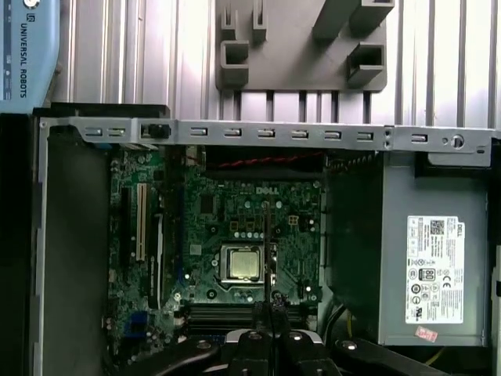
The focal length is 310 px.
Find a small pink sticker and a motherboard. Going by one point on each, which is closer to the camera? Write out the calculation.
Small pink sticker: at (430, 336), depth: about 22.2 cm
Motherboard: at (186, 230), depth: about 35.9 cm
Depths: 22.2 < 35.9
Closer to the camera: small pink sticker
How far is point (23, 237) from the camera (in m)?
0.201
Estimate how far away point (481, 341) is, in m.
0.222
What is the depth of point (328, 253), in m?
0.360
